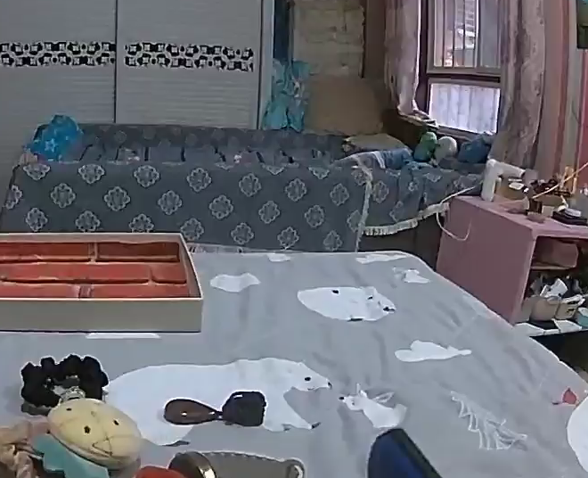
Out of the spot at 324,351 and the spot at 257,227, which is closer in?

That would be the spot at 324,351.

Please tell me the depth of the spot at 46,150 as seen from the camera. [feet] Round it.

Close to 9 ft.

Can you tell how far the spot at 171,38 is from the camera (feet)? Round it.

The depth is 12 ft.

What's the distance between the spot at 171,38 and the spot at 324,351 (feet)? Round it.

It's about 11 ft.

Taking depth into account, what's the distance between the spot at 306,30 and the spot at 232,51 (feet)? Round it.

That's roughly 2 ft.

